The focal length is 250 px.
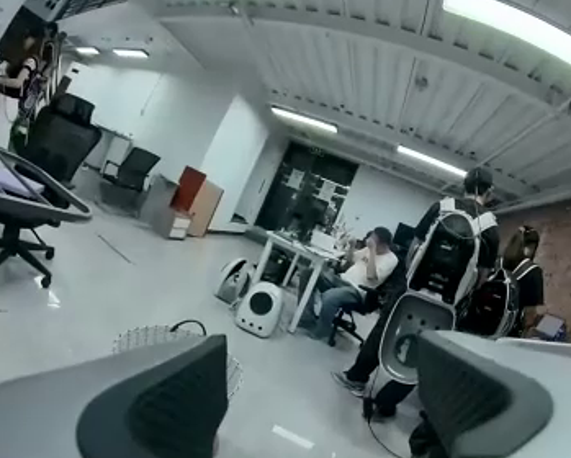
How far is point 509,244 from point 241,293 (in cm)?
214.8

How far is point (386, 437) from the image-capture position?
1.129 metres

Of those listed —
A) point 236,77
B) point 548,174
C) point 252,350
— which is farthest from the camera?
point 236,77

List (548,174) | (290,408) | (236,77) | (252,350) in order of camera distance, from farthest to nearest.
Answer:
(236,77) > (548,174) > (252,350) > (290,408)

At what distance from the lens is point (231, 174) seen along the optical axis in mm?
4460

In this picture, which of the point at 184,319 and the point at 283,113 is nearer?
the point at 184,319

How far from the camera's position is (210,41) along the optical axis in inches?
125.79

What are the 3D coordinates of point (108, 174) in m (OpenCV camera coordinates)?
(-2.579, -0.746, 3.234)

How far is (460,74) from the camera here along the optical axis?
67.98 inches

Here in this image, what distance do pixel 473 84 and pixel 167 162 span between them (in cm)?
432.1

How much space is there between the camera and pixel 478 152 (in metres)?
2.808

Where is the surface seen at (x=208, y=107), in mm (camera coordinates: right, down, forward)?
(-1290, -1942, 3717)

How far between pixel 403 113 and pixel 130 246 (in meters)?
3.751

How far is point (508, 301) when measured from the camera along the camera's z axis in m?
0.984

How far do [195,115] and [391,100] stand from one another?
3047 millimetres

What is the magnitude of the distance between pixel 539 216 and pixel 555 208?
0.330m

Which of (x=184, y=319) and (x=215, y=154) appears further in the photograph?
(x=215, y=154)

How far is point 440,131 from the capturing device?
2863 mm

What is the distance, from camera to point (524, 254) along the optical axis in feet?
3.673

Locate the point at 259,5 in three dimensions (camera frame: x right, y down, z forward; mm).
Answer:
(-376, -2371, 2082)

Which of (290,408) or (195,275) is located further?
(195,275)

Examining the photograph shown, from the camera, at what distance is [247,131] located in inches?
170.11

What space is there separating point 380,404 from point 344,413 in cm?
23.2
